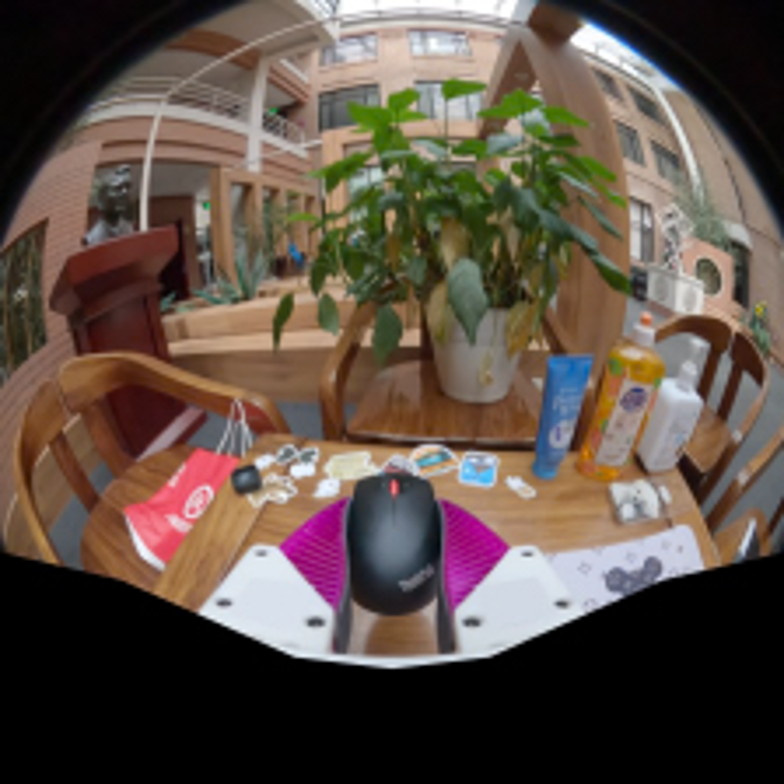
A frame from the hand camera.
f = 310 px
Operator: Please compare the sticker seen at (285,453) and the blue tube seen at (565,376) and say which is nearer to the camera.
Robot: The blue tube.
